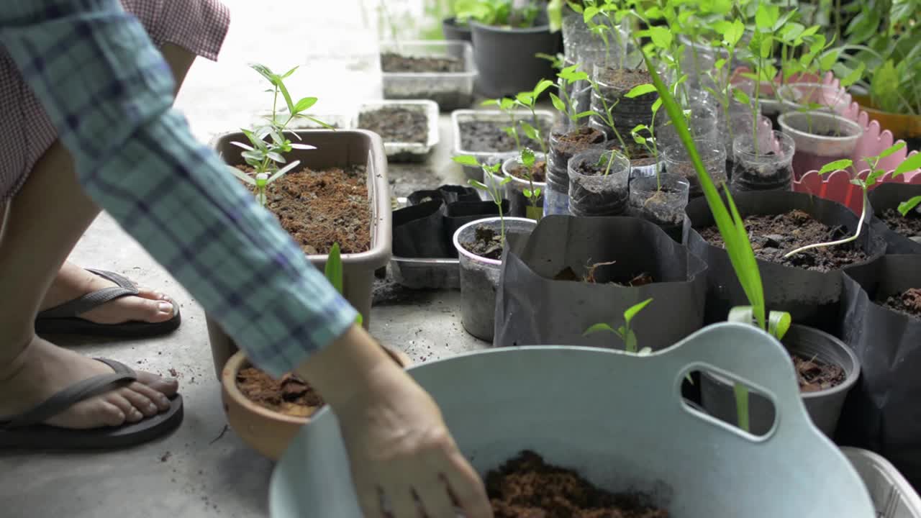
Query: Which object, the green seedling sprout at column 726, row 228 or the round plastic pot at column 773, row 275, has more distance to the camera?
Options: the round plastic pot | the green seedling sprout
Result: the round plastic pot
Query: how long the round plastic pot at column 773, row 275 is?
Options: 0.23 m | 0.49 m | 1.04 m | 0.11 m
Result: 0.23 m
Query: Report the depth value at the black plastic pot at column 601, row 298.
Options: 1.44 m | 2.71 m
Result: 1.44 m
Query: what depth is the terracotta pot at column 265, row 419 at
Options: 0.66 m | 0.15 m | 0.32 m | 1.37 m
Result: 1.37 m
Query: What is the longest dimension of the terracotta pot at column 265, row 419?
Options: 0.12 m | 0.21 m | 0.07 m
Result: 0.21 m
